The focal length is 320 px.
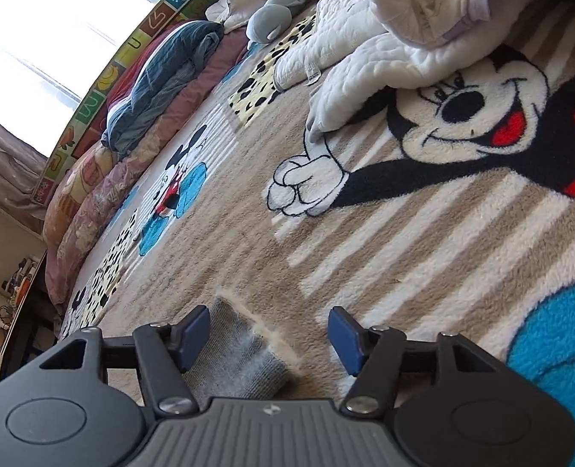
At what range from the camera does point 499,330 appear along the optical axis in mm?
94

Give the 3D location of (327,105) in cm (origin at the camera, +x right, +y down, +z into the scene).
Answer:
(3.0, -9.4, 22.1)

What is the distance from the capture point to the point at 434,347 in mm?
82

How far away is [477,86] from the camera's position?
0.499 ft

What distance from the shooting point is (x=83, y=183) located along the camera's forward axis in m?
1.057

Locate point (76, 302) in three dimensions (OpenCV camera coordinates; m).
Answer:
(-0.667, 0.218, 0.833)

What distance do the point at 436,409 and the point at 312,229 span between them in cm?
15.3

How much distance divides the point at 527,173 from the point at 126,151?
111.6 centimetres

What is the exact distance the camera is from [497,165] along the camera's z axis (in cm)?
12.5

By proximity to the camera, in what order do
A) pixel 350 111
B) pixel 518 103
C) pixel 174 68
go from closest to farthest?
pixel 518 103 < pixel 350 111 < pixel 174 68

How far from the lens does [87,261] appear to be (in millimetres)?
1042

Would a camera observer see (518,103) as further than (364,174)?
No

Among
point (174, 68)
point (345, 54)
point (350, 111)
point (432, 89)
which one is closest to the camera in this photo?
point (432, 89)

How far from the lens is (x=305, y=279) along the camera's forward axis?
184 millimetres

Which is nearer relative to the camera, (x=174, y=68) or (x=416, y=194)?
(x=416, y=194)

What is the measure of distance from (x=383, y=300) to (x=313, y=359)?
4.5 centimetres

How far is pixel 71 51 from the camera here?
1.130 meters

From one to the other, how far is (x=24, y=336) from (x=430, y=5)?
2464 mm

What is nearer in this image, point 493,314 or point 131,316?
point 493,314

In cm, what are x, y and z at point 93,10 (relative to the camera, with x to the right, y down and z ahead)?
(-93.7, -112.1, 106.0)

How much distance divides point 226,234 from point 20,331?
221.0cm

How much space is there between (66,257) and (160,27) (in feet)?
3.560

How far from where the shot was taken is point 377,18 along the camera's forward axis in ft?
0.563
